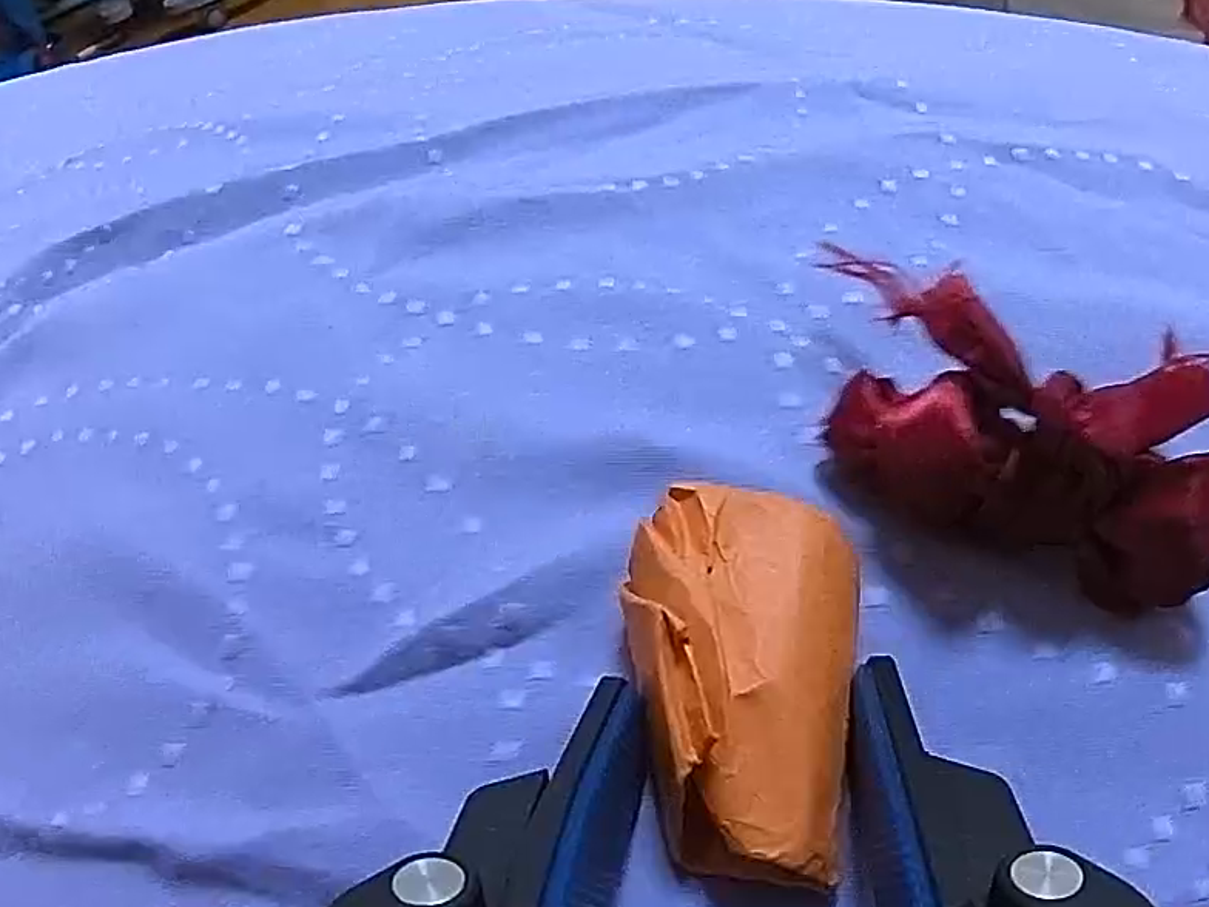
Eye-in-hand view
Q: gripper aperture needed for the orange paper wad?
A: roughly 2.6 centimeters
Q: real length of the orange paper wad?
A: roughly 5.0 centimeters
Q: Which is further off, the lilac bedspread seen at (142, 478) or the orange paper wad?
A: the lilac bedspread
